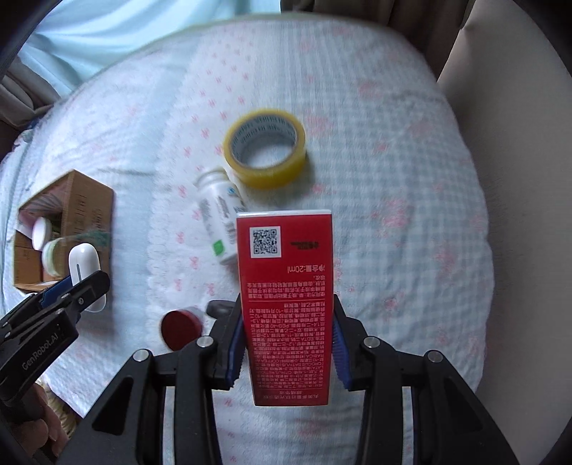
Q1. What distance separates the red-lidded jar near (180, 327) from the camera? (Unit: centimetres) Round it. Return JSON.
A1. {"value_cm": 20}

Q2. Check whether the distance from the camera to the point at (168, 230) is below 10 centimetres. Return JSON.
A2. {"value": false}

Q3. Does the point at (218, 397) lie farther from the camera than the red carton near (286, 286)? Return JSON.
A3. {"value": true}

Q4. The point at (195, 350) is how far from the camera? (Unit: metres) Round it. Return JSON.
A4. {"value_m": 0.07}

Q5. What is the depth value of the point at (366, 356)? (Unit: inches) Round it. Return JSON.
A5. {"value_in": 3}

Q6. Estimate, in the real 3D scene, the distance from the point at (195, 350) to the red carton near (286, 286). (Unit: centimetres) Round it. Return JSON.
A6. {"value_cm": 4}

